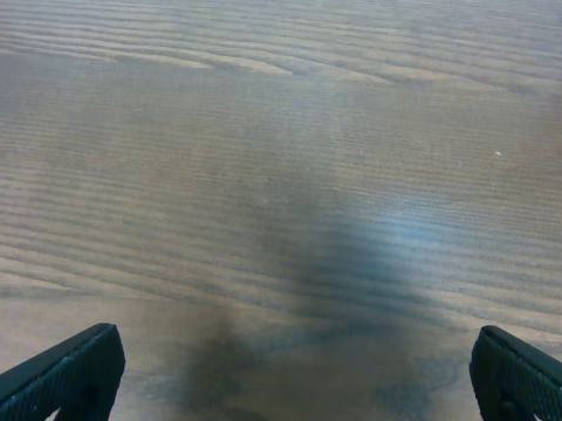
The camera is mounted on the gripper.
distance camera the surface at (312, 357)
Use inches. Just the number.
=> 7.0
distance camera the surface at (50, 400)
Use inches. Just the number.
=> 2.8
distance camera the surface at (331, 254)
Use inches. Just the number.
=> 8.1
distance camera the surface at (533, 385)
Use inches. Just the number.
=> 2.8
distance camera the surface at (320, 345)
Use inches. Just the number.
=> 7.2
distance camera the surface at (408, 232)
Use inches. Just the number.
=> 8.4
